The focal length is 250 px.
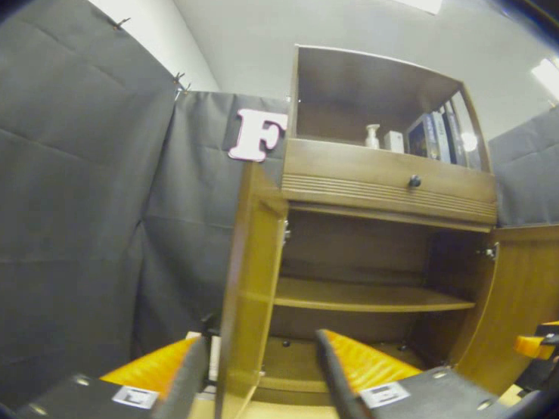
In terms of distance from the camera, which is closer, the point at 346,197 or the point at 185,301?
the point at 346,197

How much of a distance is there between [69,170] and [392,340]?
4.692ft

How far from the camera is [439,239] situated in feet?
2.506

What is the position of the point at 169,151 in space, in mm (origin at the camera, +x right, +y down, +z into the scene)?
(-527, -325, 1054)

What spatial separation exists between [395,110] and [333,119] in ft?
0.902

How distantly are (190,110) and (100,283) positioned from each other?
1046 mm

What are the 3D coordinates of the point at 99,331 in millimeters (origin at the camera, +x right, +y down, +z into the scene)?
(-651, 506, 593)

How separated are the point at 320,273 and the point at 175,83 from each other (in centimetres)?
137.0

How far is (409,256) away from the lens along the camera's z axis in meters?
0.833

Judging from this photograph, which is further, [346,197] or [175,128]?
[175,128]

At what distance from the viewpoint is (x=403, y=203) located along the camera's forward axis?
0.487 meters

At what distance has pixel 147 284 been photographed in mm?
894

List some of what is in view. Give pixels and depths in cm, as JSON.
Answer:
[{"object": "wooden shoe cabinet", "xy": [387, 187], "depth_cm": 49.7}]

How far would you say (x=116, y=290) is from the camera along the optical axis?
0.731 meters

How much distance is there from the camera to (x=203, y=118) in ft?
3.764

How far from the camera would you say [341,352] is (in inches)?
3.81

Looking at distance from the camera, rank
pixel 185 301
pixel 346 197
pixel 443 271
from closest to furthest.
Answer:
pixel 346 197 → pixel 443 271 → pixel 185 301

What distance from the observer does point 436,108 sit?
747mm
